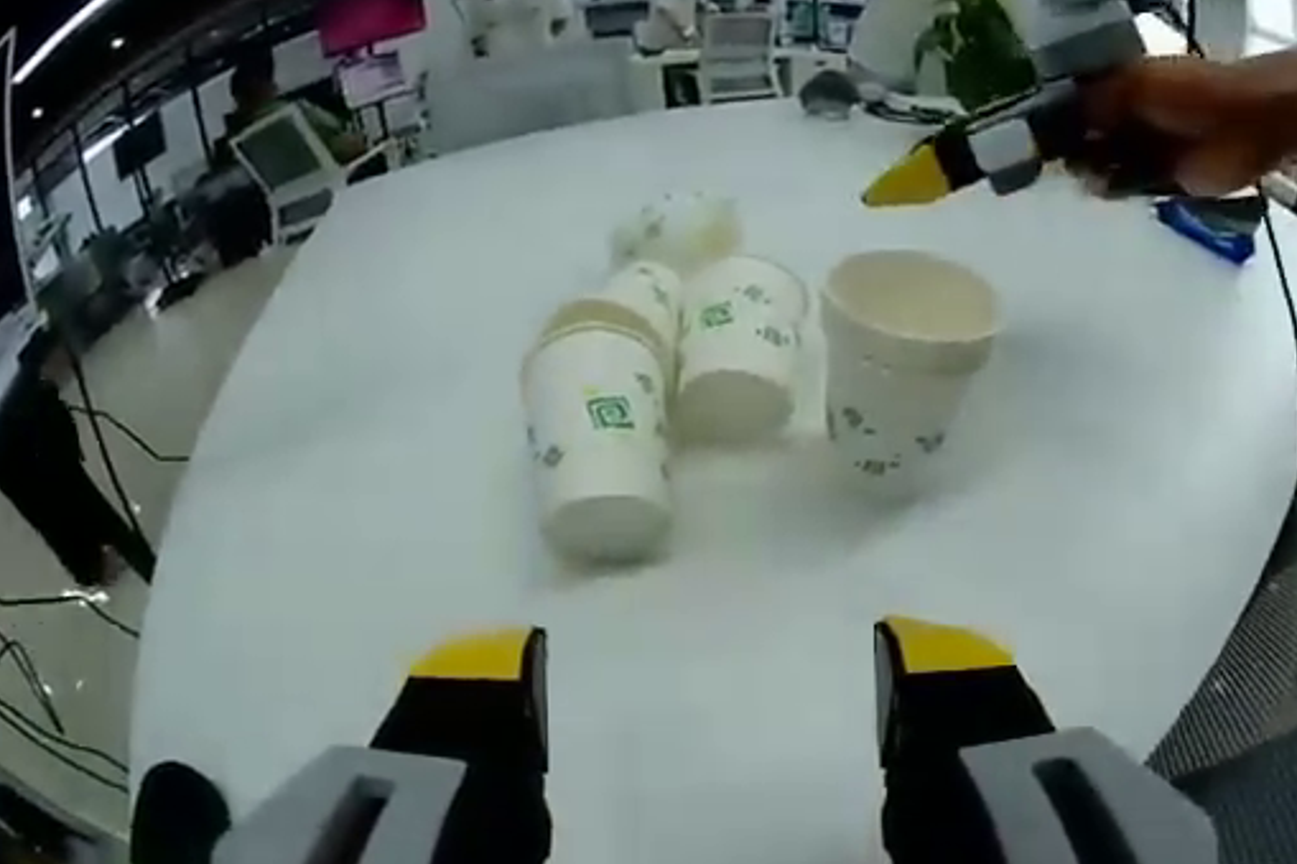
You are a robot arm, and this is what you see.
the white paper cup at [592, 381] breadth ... 5.5 cm
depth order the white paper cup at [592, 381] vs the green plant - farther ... the green plant
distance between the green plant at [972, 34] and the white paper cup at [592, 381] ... 78.1 cm
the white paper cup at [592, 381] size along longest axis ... 10.3 cm
